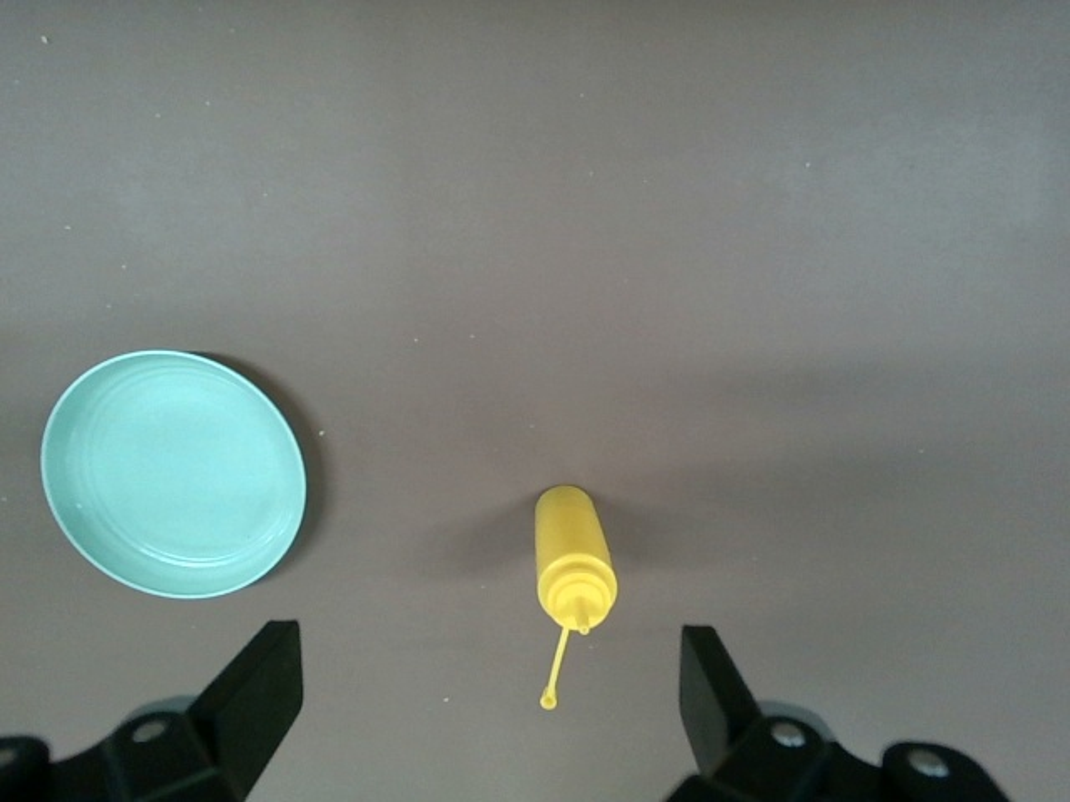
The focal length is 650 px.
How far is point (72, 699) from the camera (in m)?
0.55
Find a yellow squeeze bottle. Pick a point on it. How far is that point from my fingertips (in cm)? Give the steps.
Where the fingertips would meet: pixel (496, 639), depth ≈ 16.4 cm
Yellow squeeze bottle: pixel (577, 580), depth ≈ 38.2 cm
Ahead = object depth − fingertip depth = 38.2 − 16.4 = 21.8 cm
Right of the fingertips ≈ 3.3 cm
Down from the fingertips ≈ 4.5 cm
Total distance = √(ahead² + right² + down²) = √(21.8² + 3.3² + 4.5²) = 22.5 cm
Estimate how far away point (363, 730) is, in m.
0.56
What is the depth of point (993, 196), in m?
0.48
